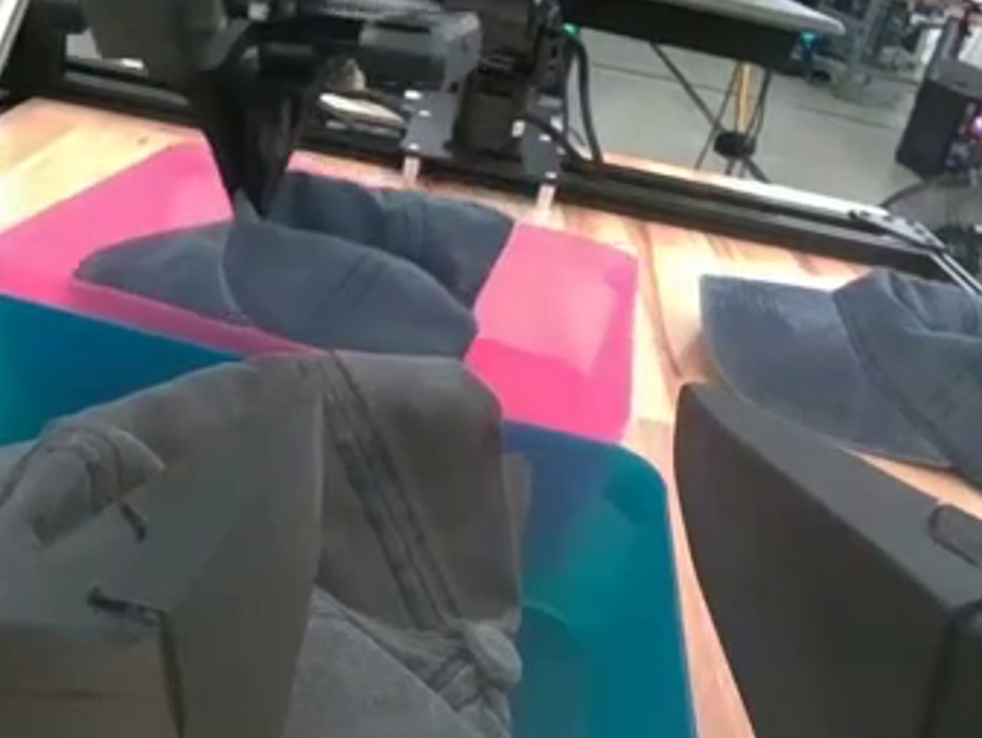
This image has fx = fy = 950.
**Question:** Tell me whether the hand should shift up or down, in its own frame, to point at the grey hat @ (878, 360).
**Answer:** down

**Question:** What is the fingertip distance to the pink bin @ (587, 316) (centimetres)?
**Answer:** 37.4cm

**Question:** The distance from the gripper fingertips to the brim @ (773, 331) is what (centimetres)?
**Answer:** 43.5cm

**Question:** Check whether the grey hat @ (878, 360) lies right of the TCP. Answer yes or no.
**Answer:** yes

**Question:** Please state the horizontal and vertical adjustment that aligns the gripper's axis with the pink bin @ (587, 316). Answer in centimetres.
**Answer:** 7.2cm right; 13.7cm down

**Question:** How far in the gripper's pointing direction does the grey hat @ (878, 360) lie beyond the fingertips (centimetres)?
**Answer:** 34.2cm

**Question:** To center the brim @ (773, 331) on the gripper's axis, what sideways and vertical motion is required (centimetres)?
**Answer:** 17.8cm right; 15.7cm down

